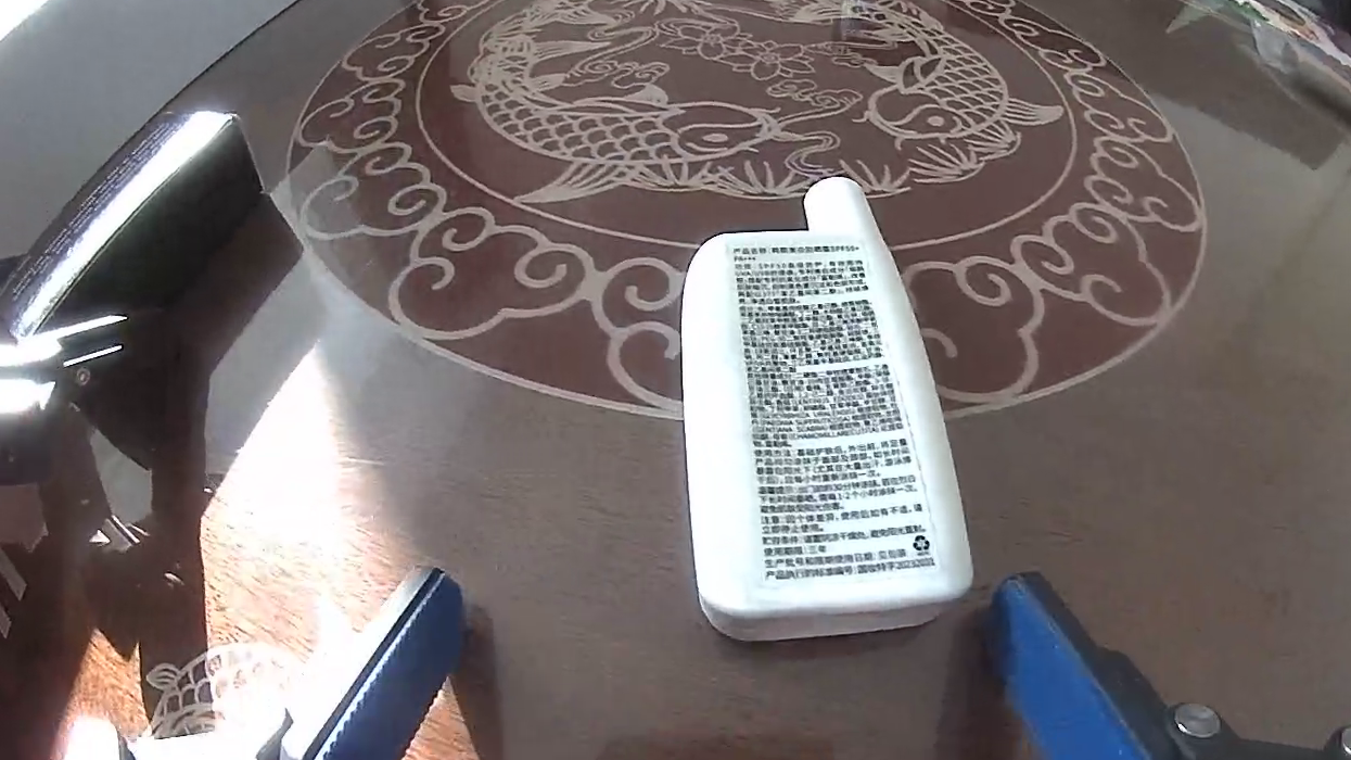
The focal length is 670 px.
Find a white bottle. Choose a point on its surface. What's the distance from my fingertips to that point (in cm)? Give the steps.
Where the fingertips would meet: at (726, 572), depth ≈ 12.9 cm
White bottle: at (820, 478), depth ≈ 11.3 cm
Ahead = object depth - fingertip depth = 11.3 - 12.9 = -1.6 cm
Right of the fingertips ≈ 1.6 cm
Down from the fingertips ≈ -2.1 cm
Total distance = sqrt(ahead^2 + right^2 + down^2) = sqrt((-1.6)^2 + 1.6^2 + (-2.1)^2) = 3.1 cm
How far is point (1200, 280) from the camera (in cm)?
16.9
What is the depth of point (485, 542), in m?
0.123
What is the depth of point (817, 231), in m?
0.156
